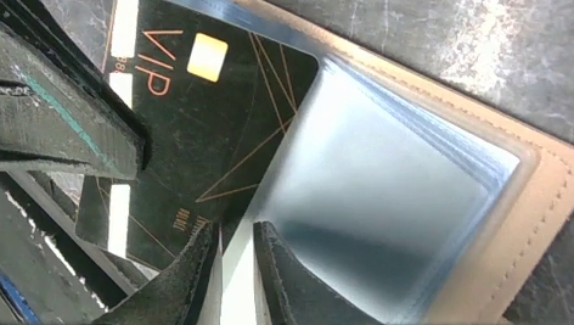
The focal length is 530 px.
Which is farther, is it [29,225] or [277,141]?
[29,225]

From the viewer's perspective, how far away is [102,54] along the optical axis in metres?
0.209

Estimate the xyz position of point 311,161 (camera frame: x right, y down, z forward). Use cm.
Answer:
(0.6, 0.0, 14.3)

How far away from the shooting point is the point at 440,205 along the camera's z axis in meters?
0.122

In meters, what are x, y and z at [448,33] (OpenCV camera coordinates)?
(0.035, -0.029, 0.120)

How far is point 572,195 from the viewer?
108 mm

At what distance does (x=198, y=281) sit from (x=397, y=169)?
0.057m

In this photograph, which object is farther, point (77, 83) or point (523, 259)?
point (77, 83)

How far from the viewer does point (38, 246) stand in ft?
0.904

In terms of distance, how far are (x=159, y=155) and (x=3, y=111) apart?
2.13 inches

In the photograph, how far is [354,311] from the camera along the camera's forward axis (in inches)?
3.35

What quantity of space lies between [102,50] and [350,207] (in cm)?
12.9

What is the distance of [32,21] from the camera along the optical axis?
0.443 feet

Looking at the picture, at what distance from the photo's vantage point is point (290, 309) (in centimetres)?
8.4

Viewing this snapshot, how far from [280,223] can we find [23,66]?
0.082 meters

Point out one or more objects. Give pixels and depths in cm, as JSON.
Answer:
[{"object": "black card", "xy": [215, 122], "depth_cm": 16.5}]

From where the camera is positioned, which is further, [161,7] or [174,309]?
[161,7]

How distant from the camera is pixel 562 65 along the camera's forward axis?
10.8cm
